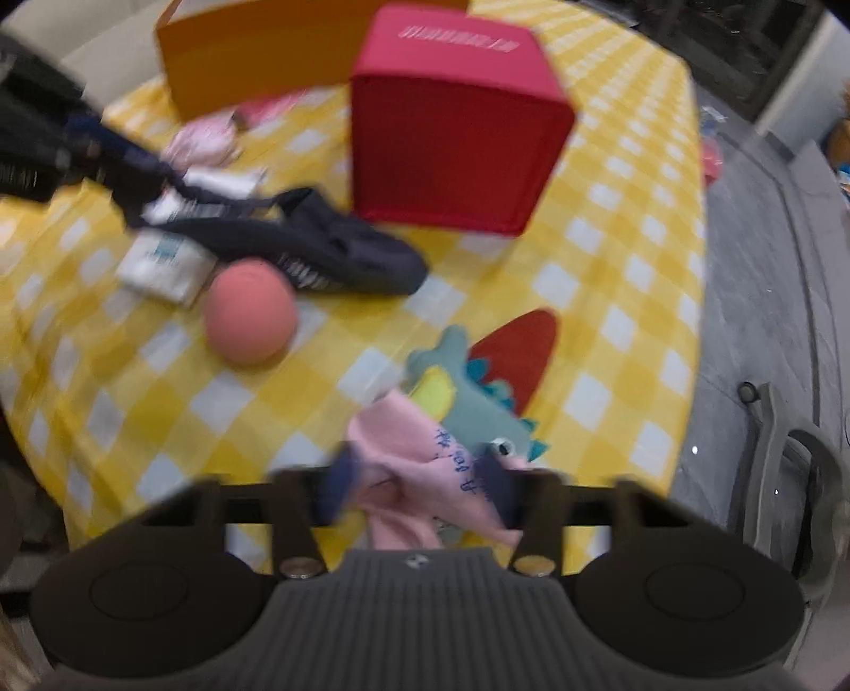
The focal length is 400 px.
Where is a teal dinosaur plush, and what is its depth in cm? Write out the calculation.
Position in the image: (473, 411)
Edges: (425, 349), (510, 454)
Span in pixels = √((510 − 425)² + (454 − 349)²) = 135 px
Real span ≈ 6.1 cm
Distance = focal length × real span ÷ span in pixels = 400 × 6.1 ÷ 135 = 18.1 cm
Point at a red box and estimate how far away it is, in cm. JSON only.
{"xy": [461, 111], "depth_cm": 16.6}
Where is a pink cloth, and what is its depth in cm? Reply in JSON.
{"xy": [417, 476], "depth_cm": 14.8}
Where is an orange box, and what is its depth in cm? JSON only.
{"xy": [226, 53], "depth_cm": 23.4}
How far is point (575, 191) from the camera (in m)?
0.284
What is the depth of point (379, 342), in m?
0.215
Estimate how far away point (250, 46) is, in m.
0.238
